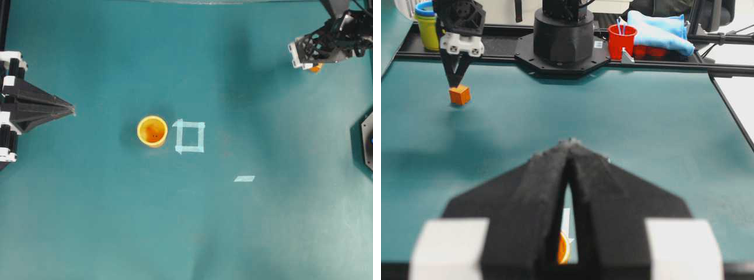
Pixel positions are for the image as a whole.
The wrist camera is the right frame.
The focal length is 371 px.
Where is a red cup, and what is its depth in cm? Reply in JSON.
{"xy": [621, 40], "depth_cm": 79.8}
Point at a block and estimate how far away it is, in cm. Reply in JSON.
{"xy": [460, 95], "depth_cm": 64.5}
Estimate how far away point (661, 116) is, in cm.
64.8
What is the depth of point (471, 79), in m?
0.728
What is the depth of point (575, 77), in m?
0.743
